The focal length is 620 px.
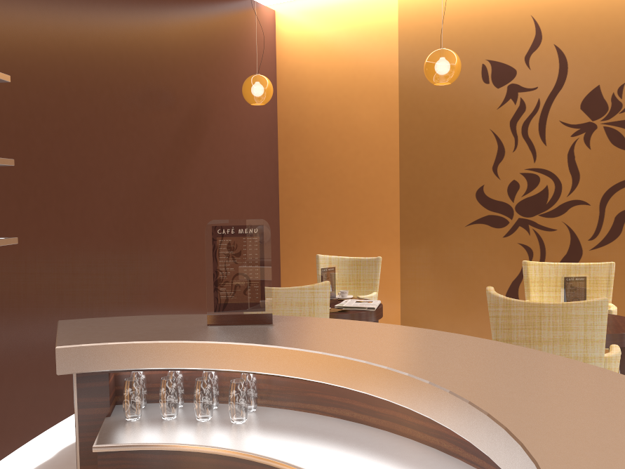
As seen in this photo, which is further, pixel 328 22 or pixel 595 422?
pixel 328 22

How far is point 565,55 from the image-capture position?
231 inches

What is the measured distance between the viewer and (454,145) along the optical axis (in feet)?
21.0

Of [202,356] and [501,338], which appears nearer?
[202,356]

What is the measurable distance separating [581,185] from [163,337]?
15.8 ft

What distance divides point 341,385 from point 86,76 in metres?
3.51

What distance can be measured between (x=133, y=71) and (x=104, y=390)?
353 cm

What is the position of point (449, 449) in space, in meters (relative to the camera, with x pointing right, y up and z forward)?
(0.41, -0.64, 1.86)

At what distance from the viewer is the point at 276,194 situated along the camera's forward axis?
290 inches

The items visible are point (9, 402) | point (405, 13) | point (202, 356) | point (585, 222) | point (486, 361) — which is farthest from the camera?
point (405, 13)

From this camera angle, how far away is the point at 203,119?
6.08m

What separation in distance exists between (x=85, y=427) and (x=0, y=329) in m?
1.72

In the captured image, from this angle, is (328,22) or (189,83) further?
(328,22)

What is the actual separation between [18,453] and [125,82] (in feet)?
9.38

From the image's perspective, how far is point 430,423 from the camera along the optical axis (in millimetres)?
1921

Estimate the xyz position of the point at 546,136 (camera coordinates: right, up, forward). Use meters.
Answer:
(2.22, 0.93, 5.97)

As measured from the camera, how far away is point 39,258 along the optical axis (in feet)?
13.1

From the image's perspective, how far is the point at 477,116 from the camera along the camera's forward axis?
6272 millimetres

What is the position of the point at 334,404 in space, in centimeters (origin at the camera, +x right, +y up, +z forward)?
(8, -60, 218)

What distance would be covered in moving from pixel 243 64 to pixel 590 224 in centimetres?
386

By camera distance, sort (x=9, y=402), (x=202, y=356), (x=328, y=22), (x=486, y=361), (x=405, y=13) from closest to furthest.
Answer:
1. (x=486, y=361)
2. (x=202, y=356)
3. (x=9, y=402)
4. (x=405, y=13)
5. (x=328, y=22)

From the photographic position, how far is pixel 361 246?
22.8ft

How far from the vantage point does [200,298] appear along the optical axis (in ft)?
19.9
